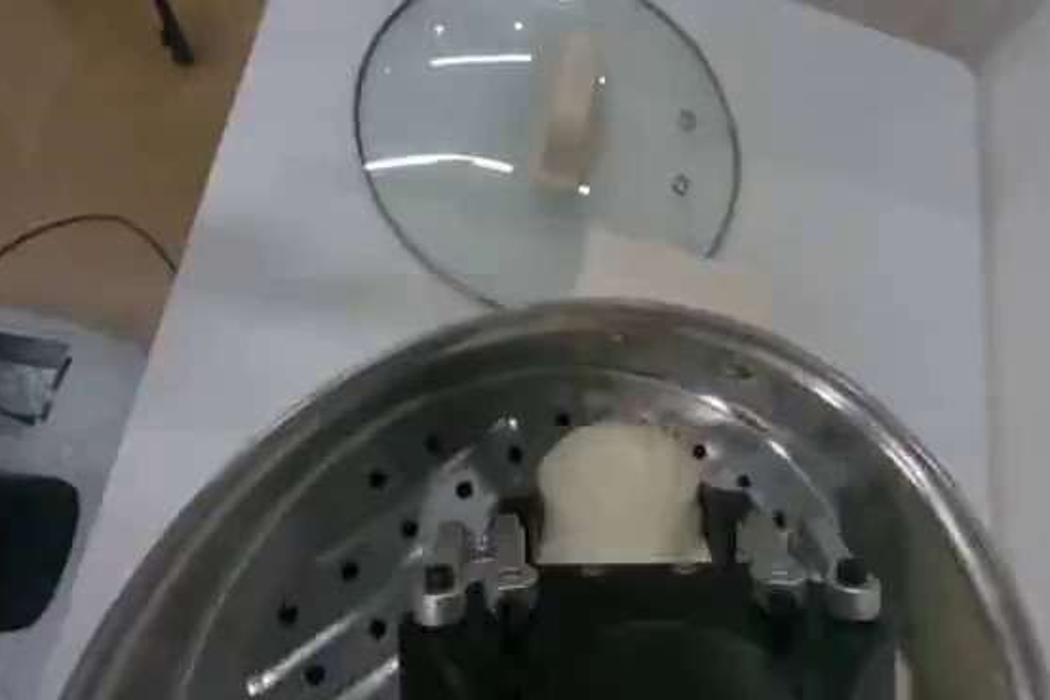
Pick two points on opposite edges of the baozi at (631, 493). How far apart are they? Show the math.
True size ≈ 4.8 cm
Edges: (541, 495), (699, 492)
Apparent size = √((699 − 541)² + (495 − 492)²) = 158 px
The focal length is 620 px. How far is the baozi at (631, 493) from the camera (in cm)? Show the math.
Depth = focal length × true size ÷ apparent size = 620 × 4.8 ÷ 158 = 18.8 cm
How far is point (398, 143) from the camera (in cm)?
43.8
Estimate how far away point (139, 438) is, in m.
0.358
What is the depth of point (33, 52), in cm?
109.0
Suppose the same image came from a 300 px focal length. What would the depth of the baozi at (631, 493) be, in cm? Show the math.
Depth = focal length × true size ÷ apparent size = 300 × 4.8 ÷ 158 = 9.1 cm
